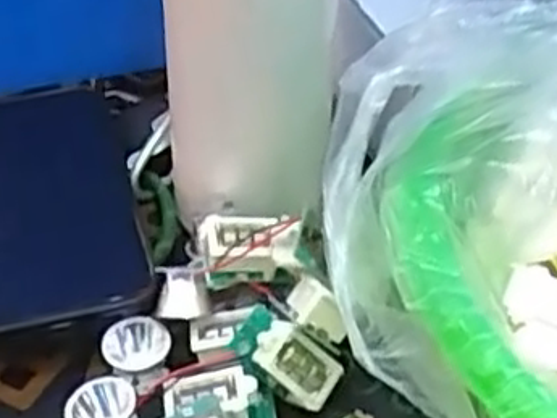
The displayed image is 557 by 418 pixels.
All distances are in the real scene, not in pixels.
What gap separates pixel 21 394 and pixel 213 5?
0.154 metres

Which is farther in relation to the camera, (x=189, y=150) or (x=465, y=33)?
(x=189, y=150)

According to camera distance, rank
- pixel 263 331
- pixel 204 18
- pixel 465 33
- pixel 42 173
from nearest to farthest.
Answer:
1. pixel 465 33
2. pixel 263 331
3. pixel 204 18
4. pixel 42 173

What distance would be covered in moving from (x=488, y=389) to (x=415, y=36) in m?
0.100

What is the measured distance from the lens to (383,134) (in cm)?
29.8

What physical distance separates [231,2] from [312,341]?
0.403 ft

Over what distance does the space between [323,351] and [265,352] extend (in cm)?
2.1

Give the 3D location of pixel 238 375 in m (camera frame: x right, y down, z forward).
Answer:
(-0.013, 0.054, 0.338)

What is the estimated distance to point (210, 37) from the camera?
38.3cm

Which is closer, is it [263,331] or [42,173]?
[263,331]

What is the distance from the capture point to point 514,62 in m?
0.284

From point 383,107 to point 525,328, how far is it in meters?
0.071

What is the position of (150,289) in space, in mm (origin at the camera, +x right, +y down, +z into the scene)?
(-45, 28, 358)

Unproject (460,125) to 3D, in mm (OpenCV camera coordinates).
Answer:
(52, -24, 297)

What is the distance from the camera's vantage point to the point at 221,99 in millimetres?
403

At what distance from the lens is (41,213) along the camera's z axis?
1.315 ft

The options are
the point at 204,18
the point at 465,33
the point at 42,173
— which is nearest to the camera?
the point at 465,33

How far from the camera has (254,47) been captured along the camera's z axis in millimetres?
378

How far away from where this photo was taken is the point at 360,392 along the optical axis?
0.362 m

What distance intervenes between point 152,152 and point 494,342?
230 mm

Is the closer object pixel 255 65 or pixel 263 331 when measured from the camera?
pixel 263 331

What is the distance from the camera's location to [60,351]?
360mm

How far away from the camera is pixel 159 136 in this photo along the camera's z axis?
1.419 feet
